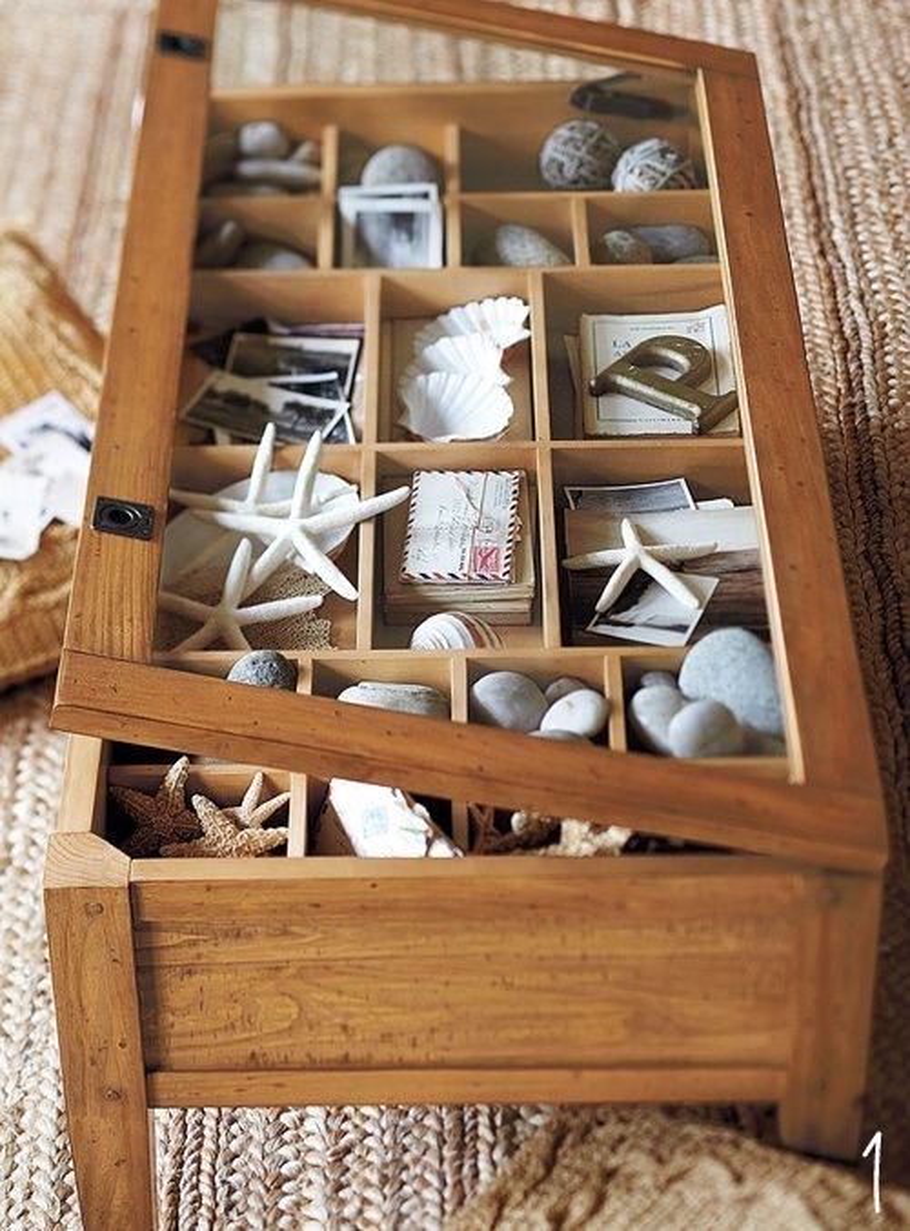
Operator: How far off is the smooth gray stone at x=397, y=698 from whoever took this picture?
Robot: 206 cm
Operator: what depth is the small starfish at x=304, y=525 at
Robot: 221 cm
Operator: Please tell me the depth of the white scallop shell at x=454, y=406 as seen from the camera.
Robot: 231 cm
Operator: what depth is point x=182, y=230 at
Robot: 248 cm
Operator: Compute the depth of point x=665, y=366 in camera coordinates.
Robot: 229 cm
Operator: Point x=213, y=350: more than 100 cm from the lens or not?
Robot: yes
